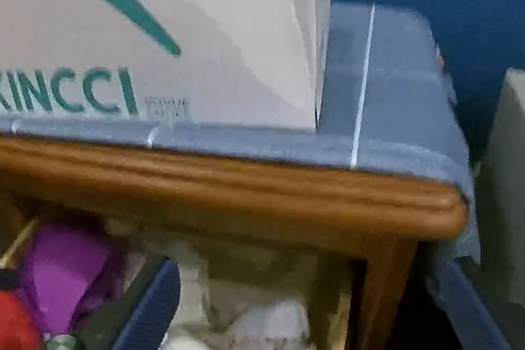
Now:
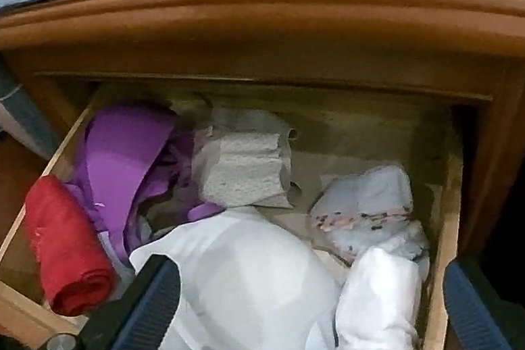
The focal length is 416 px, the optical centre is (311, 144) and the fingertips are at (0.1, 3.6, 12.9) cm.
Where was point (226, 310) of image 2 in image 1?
out of view
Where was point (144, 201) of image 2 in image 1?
[83, 312]
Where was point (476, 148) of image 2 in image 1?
[363, 288]
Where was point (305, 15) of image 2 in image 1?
[221, 194]
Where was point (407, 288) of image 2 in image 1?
out of view
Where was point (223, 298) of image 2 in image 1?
out of view
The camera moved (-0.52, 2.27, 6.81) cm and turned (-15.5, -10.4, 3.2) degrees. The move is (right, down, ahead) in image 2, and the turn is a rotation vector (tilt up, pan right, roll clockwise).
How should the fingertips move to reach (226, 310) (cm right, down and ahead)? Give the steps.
Match in image 1: out of view, so can't triangulate
Depth by eye ≈ 25.0 cm
Right of the camera ≈ -5.5 cm
Down from the camera ≈ 10.7 cm
From the fingertips = (right, down, depth) - fingertips = (-5.5, 10.7, 25.0) - (0.1, 3.6, 12.9) = (-5.6, 7.1, 12.1) cm
Between the fingers? no
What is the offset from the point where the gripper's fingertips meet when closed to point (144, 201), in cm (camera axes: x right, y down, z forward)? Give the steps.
Match in image 1: (83, 312)
Lens distortion: too large to triangulate
Depth by eye ≈ 32.8 cm
Right of the camera ≈ -14.0 cm
Down from the camera ≈ 4.8 cm
From the fingertips = (right, down, depth) - fingertips = (-14.0, 4.8, 32.8) - (0.1, 3.6, 12.9) = (-14.1, 1.2, 19.9) cm
Between the fingers? no
